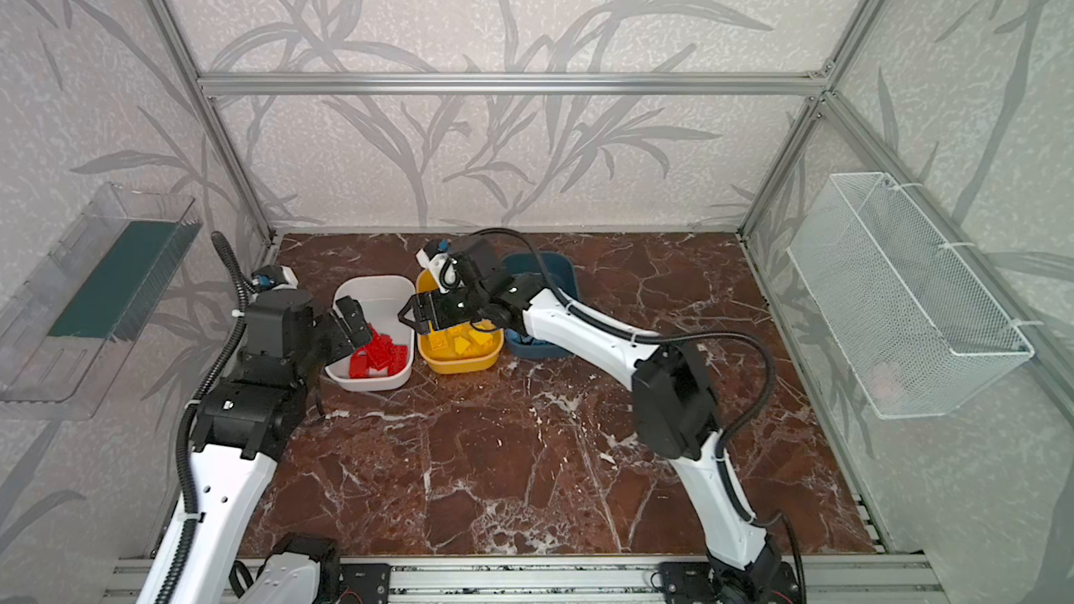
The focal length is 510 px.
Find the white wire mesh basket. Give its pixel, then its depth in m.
(912, 346), 0.776 m
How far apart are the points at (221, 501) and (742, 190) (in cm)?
119.2
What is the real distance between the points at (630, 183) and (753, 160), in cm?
26.9
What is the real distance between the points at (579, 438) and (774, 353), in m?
0.457
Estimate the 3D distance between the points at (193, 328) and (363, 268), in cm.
36.0
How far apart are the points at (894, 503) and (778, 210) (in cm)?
61.8
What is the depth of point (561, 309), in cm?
65.9
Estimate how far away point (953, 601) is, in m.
0.741
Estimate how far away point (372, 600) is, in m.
0.746
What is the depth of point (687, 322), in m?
1.067
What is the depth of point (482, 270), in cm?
72.7
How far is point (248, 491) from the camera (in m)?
0.448
